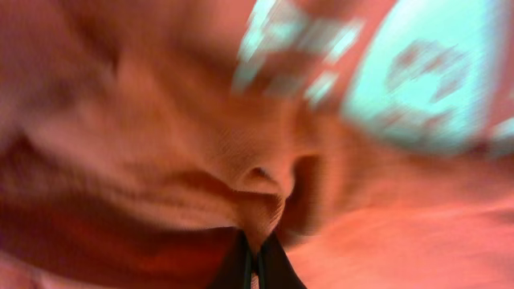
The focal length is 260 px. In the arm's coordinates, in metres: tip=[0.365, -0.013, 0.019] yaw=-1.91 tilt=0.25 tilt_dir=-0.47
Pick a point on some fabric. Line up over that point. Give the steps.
Fabric: at (300, 119)
Where the gripper would land: (254, 213)
Gap right in the image ≈ 0.020 m
Gap up in the image ≈ 0.041 m
Image right, in the arm's axes = (cos(yaw), sin(yaw)) = (cos(-1.91), sin(-1.91)) = (-0.333, -0.943)
Image up, in the arm's axes = (-sin(yaw), cos(yaw)) = (0.943, -0.333)
Move = gap right × image right + gap up × image up = 0.020 × (-0.333, -0.943) + 0.041 × (0.943, -0.333) = (0.032, -0.033) m
New position = tip + move = (0.365, -0.013) + (0.032, -0.033) = (0.397, -0.046) m
Length of the move = √(0.032² + (-0.033)²) = 0.046 m
Lined up before moving (within 0.02 m)? 0.046 ≥ 0.02, so no
